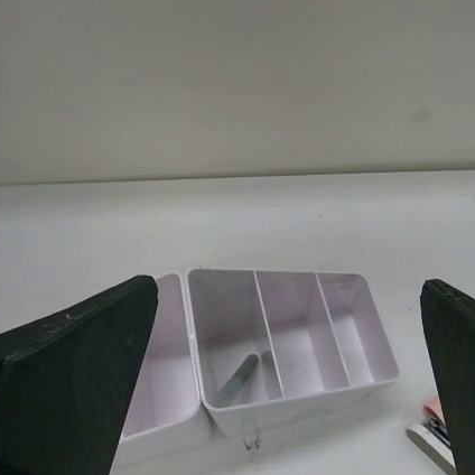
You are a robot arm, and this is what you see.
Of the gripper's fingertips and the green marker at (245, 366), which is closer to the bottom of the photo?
The green marker at (245, 366).
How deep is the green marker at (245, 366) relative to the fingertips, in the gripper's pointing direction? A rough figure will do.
7 cm.
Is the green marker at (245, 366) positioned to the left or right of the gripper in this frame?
Left.
